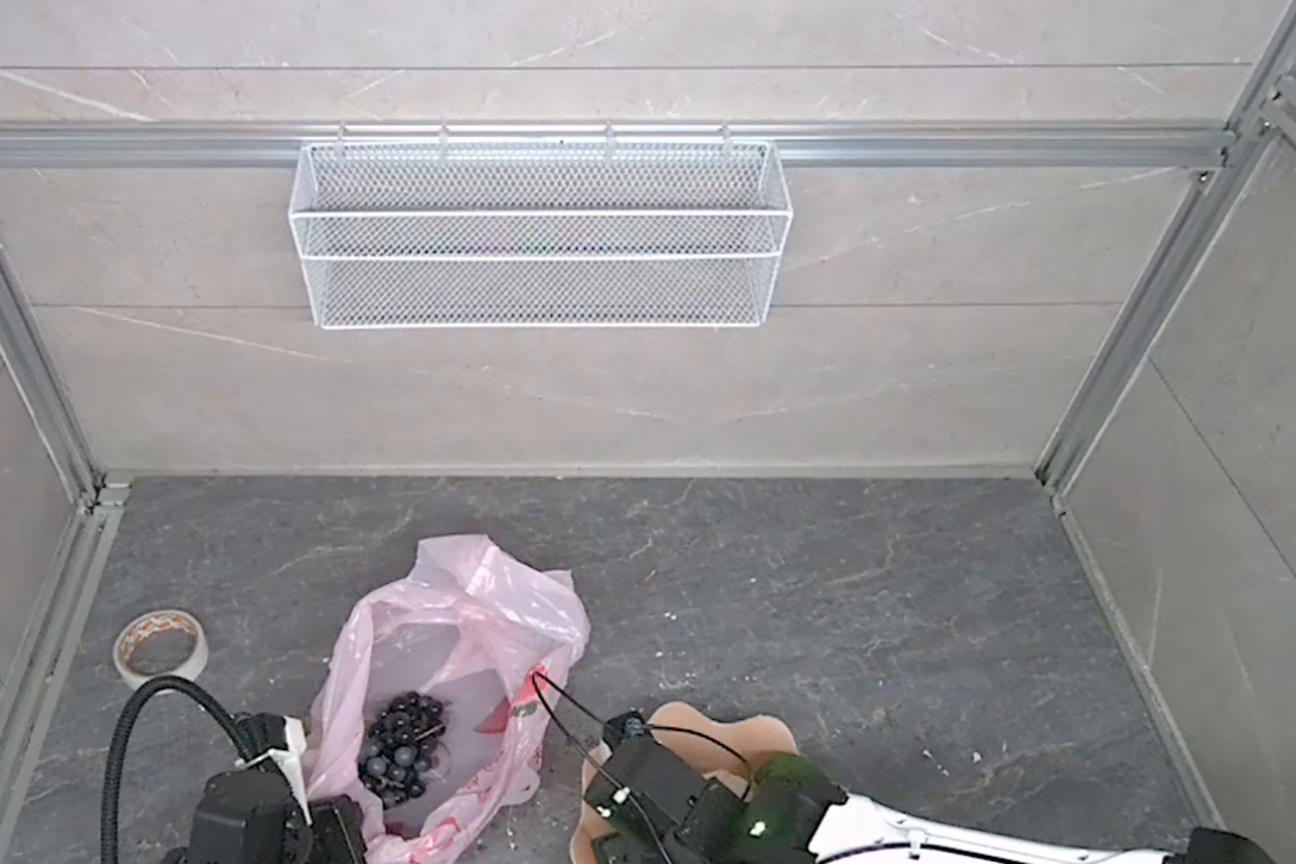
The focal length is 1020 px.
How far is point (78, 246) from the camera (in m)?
1.02
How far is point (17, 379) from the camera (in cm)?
111.3
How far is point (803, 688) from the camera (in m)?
1.05
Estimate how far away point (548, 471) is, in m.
1.24
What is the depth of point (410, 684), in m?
1.04
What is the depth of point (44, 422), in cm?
116.8
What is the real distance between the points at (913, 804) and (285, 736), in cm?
58.5
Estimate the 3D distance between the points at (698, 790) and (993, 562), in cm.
66.6
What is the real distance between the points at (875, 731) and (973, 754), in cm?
9.4
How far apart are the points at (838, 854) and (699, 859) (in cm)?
9.8
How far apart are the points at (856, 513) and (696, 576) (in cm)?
21.7
